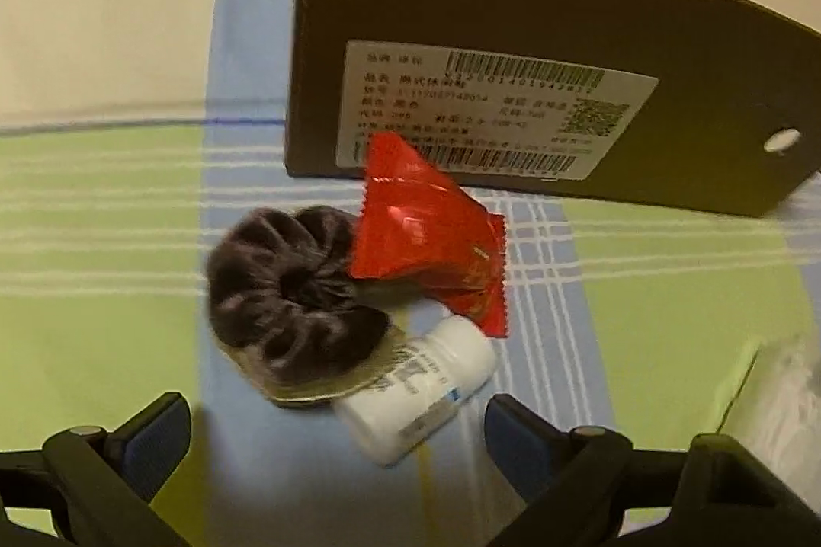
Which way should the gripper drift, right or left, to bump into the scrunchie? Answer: left
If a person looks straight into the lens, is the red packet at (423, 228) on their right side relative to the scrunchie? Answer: no
